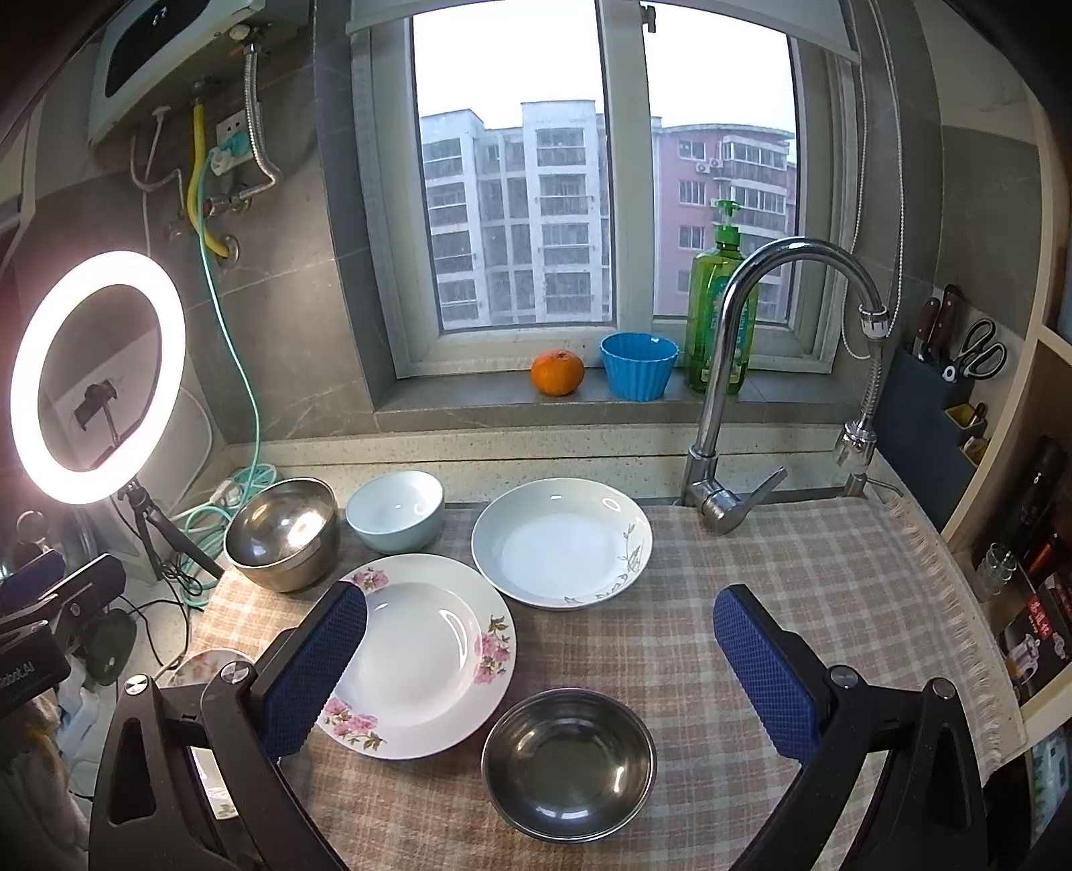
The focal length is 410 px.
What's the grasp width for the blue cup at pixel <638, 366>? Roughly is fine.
around 10cm
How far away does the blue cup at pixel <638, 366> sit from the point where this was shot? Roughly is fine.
around 52cm
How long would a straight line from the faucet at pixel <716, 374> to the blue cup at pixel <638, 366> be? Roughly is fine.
around 16cm
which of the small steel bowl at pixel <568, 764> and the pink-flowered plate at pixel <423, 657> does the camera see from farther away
the pink-flowered plate
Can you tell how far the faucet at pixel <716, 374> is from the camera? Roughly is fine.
around 37cm
